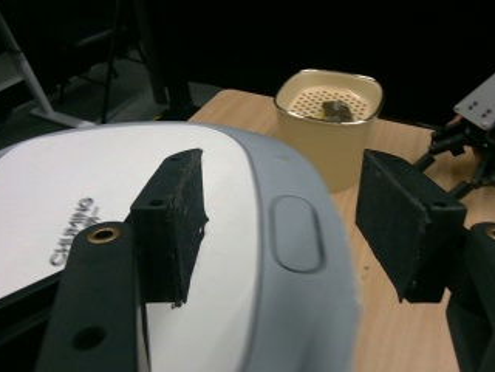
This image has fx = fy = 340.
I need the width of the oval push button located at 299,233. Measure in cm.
2.0
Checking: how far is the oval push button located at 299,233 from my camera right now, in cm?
14.0
